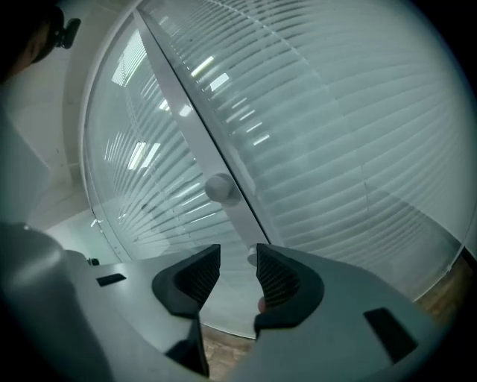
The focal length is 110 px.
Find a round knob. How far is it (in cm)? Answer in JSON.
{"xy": [224, 189], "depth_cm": 11.5}
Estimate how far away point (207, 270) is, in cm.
7.7
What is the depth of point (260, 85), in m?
0.10
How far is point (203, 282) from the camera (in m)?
0.07
